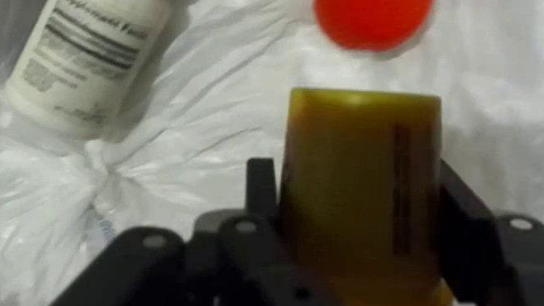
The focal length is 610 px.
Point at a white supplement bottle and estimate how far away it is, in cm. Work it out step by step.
Pixel: (107, 9)
Opposite edges: (37, 22), (137, 71)
Span in pixels = √((137 - 37)² + (71 - 22)²) = 111 px
True span ≈ 4.2 cm
Distance from the camera = focal length × true span / span in pixels = 610 × 4.2 / 111 = 23.1 cm
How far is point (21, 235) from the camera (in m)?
0.282
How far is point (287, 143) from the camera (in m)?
0.153
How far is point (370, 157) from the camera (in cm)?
13.6
